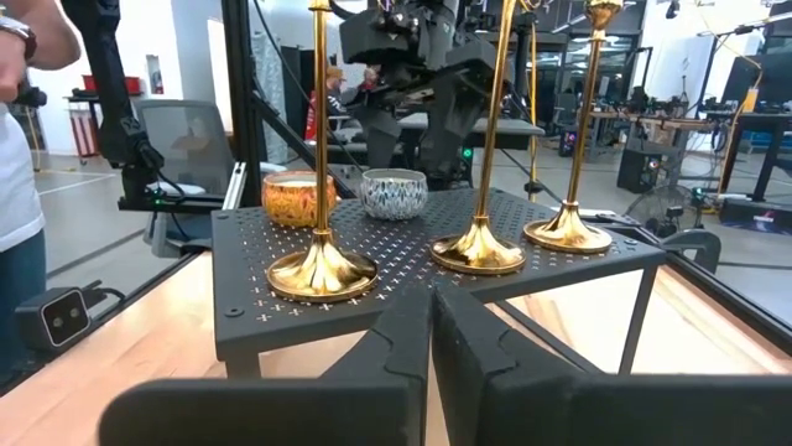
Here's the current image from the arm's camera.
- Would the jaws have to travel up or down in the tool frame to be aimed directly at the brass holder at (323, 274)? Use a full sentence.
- In the end effector's frame, pointing straight at the brass holder at (323, 274) requires the gripper to move down.
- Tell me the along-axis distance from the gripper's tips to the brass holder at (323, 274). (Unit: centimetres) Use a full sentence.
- Moving straight along its axis, the tool tip reaches the level of the brass holder at (323, 274) after 10.7 cm.
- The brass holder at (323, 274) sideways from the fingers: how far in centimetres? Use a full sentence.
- The left/right displacement of the brass holder at (323, 274) relative to the tool tip is 5.0 cm to the left.
